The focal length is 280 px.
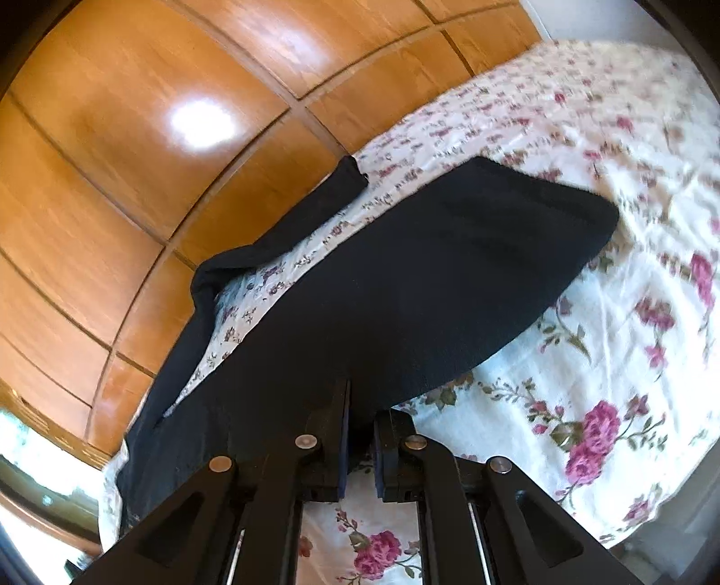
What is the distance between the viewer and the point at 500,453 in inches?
3.23

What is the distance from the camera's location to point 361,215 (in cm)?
27.8

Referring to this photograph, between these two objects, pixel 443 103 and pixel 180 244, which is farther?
pixel 180 244

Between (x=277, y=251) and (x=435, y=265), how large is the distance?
0.846 ft

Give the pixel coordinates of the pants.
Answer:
[428,288]

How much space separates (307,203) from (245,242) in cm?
23.3

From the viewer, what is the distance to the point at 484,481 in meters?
0.062

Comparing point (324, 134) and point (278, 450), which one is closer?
point (278, 450)

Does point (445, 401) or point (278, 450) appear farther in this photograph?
point (445, 401)

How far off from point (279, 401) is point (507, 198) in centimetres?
19.2

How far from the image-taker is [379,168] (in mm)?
336

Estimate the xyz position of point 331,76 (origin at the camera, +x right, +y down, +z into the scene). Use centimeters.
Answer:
(-5.3, -46.1, 39.0)

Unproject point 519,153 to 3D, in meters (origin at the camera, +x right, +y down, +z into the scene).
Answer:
(0.137, -0.136, 0.178)

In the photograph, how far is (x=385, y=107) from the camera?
1.487 ft

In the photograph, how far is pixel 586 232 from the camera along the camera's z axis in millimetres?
94

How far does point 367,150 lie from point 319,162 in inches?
4.59

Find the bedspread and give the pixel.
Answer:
(607, 360)

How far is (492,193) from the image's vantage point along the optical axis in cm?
15.0

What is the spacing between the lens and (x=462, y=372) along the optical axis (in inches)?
4.17
